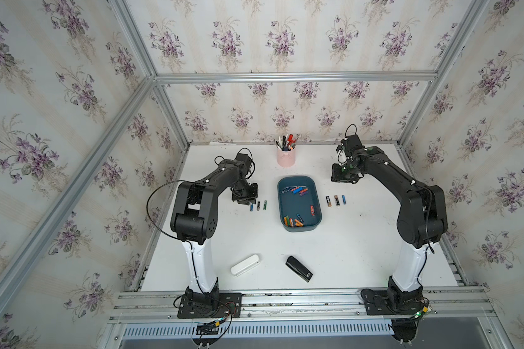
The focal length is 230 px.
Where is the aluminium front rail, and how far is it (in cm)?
(469, 304), 75.5 cm
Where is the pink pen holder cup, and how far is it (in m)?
(285, 159), 1.096 m
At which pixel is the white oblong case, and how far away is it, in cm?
(238, 268), 79.3 cm
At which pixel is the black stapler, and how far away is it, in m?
(301, 272), 0.785 m
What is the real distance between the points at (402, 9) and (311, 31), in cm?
32.7
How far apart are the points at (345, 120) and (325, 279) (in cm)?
75.6
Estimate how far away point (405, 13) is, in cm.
82.0
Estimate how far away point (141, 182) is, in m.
0.907
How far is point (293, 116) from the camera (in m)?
1.158
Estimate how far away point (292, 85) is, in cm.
102.7
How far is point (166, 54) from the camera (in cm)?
90.3
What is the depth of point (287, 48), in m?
0.906
